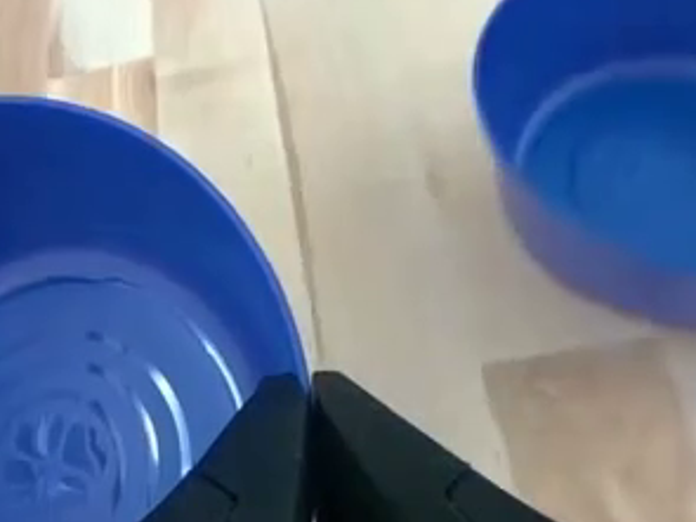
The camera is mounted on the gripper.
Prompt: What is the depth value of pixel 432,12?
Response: approx. 29.4 cm

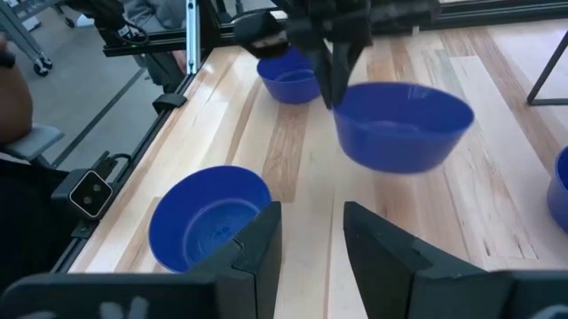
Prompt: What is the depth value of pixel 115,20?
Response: approx. 62.3 cm

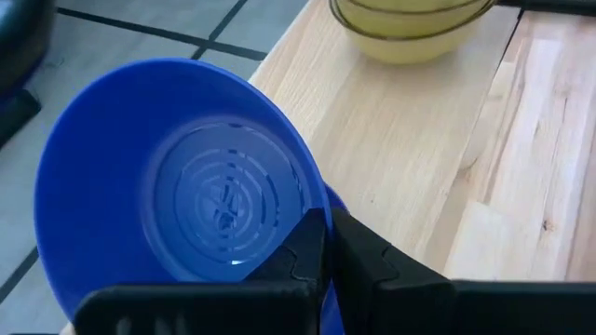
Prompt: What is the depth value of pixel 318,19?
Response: approx. 31.1 cm

